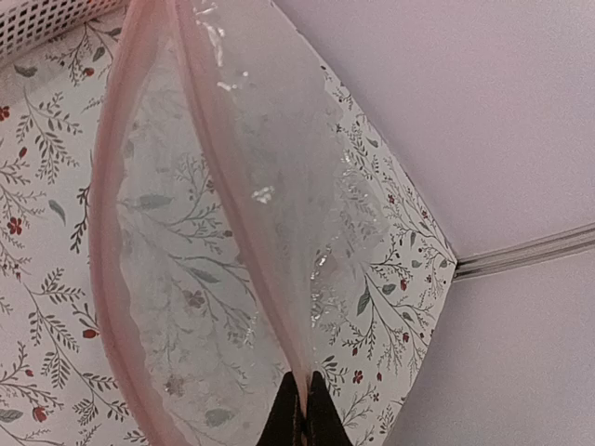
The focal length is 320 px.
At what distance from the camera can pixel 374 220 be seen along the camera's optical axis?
0.418 meters

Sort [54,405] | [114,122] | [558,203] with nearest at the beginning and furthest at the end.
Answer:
[54,405] → [114,122] → [558,203]

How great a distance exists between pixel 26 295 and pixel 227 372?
0.582ft

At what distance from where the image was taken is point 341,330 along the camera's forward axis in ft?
1.105

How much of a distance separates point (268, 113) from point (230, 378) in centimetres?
29.4

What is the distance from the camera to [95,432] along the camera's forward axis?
16.8 centimetres

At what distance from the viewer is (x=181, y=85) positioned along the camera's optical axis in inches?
11.86

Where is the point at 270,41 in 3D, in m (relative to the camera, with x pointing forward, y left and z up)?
(0.410, 0.042, 0.262)

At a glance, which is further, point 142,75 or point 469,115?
point 469,115

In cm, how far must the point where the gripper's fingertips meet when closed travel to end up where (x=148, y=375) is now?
18.2

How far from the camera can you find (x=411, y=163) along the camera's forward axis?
51.4cm

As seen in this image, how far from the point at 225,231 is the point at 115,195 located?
4.15 inches

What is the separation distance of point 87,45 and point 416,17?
41.2 cm

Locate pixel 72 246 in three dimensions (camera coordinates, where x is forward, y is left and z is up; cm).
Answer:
(20.1, 17.5, -2.0)

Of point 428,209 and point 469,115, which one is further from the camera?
point 428,209

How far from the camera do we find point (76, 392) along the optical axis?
6.75 inches

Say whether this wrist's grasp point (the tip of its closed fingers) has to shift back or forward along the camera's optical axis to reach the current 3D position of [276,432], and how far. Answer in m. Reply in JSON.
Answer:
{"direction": "back", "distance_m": 0.032}

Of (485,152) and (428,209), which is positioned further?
(428,209)

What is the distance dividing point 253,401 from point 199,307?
0.331 feet

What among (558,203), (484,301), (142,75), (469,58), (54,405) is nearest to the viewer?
(54,405)

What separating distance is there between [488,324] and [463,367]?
0.281 feet

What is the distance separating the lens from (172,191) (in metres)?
0.266

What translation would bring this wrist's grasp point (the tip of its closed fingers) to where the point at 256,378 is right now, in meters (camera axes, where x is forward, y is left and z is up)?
(0.170, 0.040, -0.091)

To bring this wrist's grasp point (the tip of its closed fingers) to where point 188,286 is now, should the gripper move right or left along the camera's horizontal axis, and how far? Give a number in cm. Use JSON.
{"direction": "left", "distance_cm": 9.4}

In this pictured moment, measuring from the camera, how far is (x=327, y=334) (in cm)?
32.4

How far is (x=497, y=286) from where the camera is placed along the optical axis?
0.486 m

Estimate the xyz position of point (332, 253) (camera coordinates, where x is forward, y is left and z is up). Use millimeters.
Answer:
(358, -38, -36)
